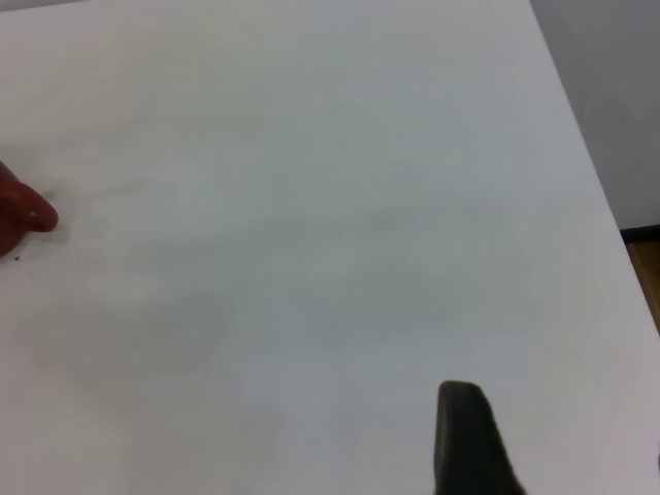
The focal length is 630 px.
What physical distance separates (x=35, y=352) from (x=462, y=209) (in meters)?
0.338

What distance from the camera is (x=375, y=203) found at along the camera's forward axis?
1.667ft

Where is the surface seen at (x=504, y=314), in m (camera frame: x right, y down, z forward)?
(0.132, 0.045, 0.459)

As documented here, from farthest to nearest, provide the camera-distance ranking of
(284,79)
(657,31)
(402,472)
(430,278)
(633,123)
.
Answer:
(633,123) → (657,31) → (284,79) → (430,278) → (402,472)

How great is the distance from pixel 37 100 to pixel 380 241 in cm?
33.5

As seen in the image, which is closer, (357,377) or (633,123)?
(357,377)

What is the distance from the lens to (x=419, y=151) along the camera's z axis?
53.3 centimetres

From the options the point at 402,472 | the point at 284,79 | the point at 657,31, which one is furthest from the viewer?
the point at 657,31

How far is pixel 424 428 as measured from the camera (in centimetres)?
42.1

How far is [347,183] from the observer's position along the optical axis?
0.519 metres

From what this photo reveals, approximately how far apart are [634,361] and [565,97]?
0.244m

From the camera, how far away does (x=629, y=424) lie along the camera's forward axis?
1.378 feet

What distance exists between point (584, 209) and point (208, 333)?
0.308 m

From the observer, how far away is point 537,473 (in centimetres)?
40.5

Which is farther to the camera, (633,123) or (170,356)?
(633,123)

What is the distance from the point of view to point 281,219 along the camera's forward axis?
19.79 inches

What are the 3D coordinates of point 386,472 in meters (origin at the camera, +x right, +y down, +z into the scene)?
(0.040, 0.142, 0.407)

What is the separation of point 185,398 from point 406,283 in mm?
180

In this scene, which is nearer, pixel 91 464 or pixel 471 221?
pixel 91 464

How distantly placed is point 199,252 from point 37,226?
0.125 metres

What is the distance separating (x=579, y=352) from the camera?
17.50 inches

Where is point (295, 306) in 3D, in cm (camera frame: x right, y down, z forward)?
(-2.1, 4.0, 46.5)

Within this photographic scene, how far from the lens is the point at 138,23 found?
614 millimetres
